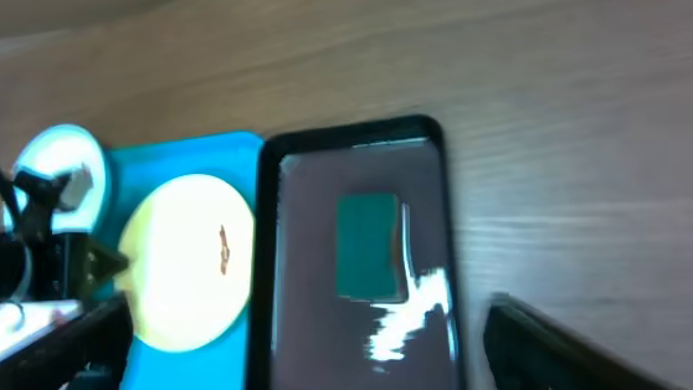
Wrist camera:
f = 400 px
Out of the large turquoise-blue rectangular plastic tray located at (220, 155) and the green sponge located at (369, 260), which is closer to the end effector?
green sponge
